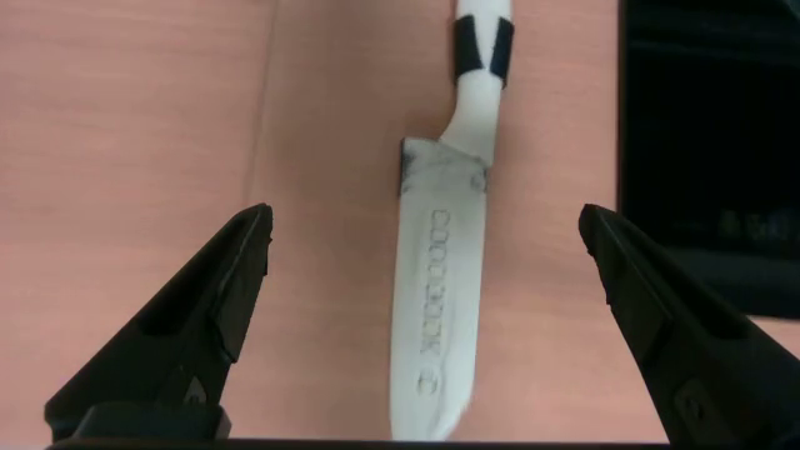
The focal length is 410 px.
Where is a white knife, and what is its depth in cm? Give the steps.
Location: (445, 163)
Endpoints: (400, 213), (484, 223)
Size in pixels = sqrt((484 - 400)^2 + (223 - 213)^2) = 85 px
Real size ≈ 4.5 cm
Depth = focal length * real size / size in pixels = 410 * 4.5 / 85 = 21.7 cm
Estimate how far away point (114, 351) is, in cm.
6.7
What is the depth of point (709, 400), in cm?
7.1
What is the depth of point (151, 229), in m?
0.221
